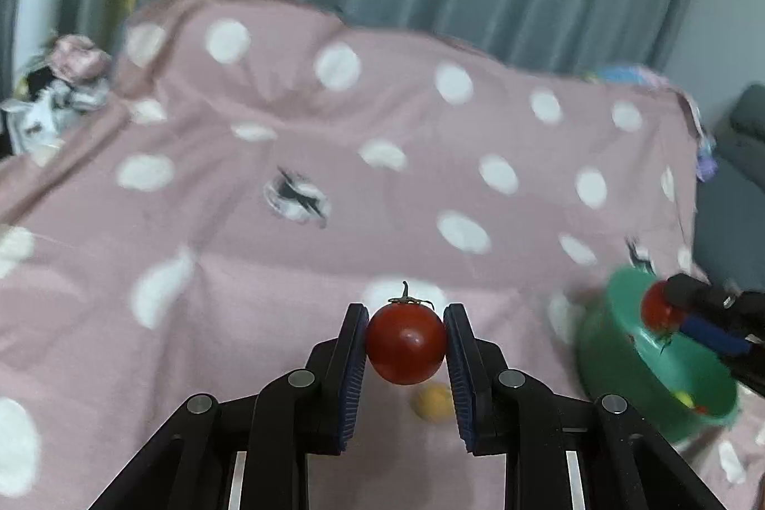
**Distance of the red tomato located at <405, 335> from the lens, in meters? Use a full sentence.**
From the viewpoint of this photo, the red tomato located at <405, 335> is 0.103 meters away.

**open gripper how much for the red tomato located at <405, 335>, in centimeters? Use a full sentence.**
The width across the red tomato located at <405, 335> works out to 2.8 centimeters.

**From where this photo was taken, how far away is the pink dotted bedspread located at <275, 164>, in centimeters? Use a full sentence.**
From where the picture was taken, the pink dotted bedspread located at <275, 164> is about 39.1 centimeters away.

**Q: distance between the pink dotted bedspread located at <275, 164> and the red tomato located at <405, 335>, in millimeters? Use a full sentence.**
The Euclidean distance from the pink dotted bedspread located at <275, 164> to the red tomato located at <405, 335> measures 346 millimeters.

